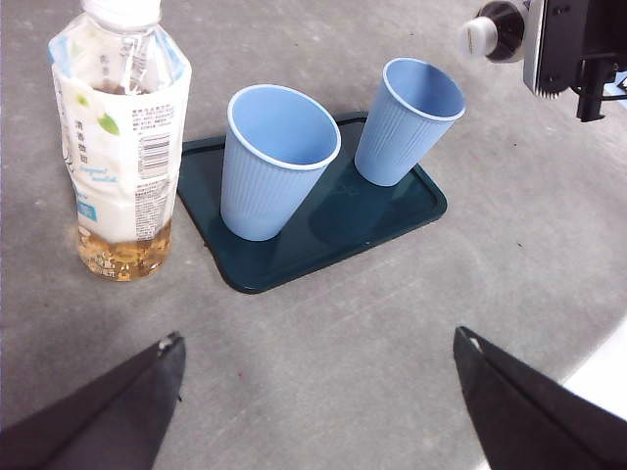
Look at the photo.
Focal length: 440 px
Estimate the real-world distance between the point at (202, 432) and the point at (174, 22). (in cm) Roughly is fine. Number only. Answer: 45
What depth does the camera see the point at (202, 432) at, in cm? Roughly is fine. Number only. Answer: 29
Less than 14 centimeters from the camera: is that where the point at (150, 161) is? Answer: no
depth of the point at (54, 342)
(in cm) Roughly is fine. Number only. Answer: 29
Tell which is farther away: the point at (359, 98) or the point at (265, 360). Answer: point at (359, 98)
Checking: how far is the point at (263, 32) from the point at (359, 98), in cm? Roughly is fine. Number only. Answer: 15
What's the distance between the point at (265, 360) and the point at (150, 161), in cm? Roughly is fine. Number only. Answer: 17
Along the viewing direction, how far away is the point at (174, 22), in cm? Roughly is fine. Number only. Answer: 52
